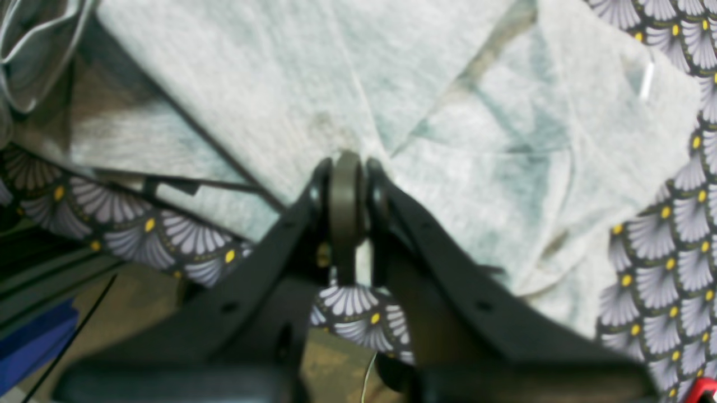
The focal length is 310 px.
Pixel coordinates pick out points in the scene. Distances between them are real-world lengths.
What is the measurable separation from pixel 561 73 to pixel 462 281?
11.7 centimetres

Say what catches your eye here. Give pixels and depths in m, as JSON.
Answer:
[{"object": "creased T-shirt", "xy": [476, 184], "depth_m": 0.141}]

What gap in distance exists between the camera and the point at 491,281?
0.211 ft

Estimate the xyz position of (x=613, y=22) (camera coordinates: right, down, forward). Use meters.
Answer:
(0.115, -0.081, 0.137)

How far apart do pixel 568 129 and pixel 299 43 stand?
0.392 ft

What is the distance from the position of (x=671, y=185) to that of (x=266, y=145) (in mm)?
198

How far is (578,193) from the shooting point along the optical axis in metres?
0.143

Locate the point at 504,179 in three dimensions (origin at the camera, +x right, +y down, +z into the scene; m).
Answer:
(0.066, -0.010, 0.141)

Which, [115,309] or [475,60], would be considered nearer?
[475,60]

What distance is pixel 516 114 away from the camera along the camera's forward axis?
13.3cm

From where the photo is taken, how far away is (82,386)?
0.123 ft

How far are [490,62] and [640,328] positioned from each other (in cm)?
16.5

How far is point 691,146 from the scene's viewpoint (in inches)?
5.88

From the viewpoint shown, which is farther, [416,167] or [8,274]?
[8,274]

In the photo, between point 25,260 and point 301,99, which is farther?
point 25,260

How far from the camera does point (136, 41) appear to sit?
0.119m

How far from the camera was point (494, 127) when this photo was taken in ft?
0.447

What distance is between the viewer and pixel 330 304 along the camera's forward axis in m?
0.152
